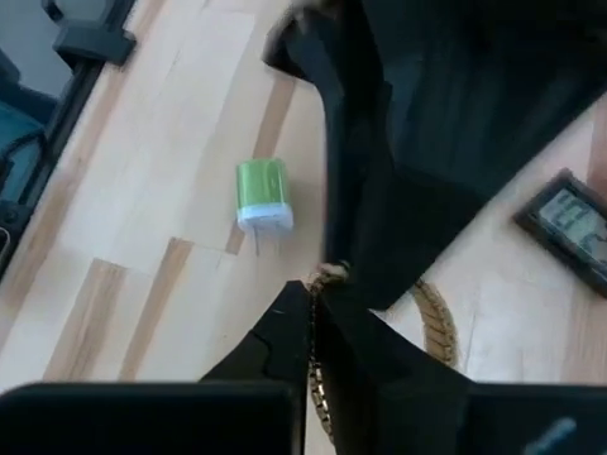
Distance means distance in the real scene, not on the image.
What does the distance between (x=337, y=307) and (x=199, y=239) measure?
0.558ft

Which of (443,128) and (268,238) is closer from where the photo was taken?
(443,128)

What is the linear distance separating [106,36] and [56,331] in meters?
0.207

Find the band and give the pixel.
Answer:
(314, 378)

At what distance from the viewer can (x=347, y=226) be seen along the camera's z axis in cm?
11.1

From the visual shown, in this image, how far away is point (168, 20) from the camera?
29.7cm

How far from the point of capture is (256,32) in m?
0.288

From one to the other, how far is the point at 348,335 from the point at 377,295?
0.027m

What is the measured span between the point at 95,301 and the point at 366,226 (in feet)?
0.661

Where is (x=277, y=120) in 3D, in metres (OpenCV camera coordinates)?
(-0.017, -0.069, 0.265)

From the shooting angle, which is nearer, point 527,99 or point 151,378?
point 527,99

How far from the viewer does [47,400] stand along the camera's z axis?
3.4 centimetres

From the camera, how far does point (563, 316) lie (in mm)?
218

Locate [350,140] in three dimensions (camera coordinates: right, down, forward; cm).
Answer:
(1.3, -2.4, 11.5)

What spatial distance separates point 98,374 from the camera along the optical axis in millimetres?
223

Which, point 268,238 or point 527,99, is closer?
point 527,99

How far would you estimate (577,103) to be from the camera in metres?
0.091

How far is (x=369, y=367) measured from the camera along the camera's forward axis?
0.064 metres
